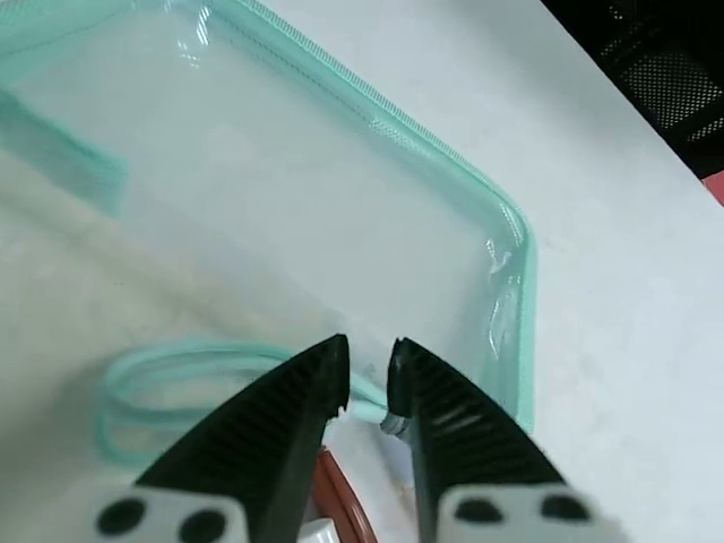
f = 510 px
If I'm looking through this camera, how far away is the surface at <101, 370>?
~154 millimetres
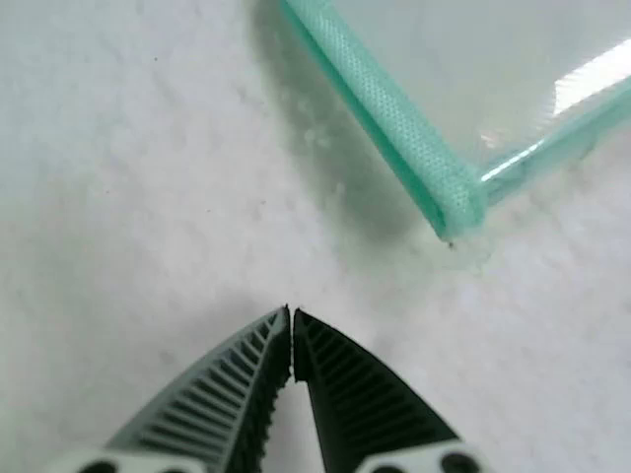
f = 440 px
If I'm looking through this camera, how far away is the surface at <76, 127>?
~168 millimetres
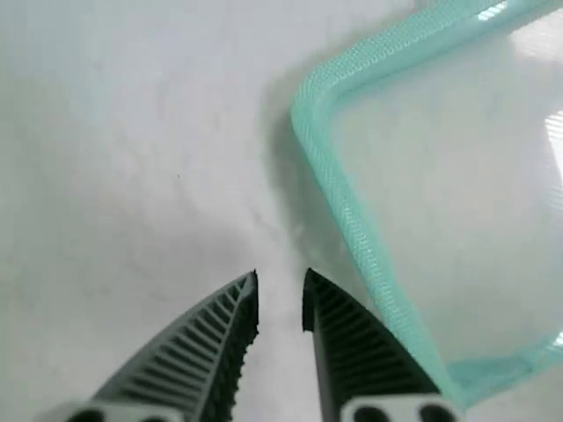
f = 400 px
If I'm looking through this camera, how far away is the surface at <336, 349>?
~95 millimetres
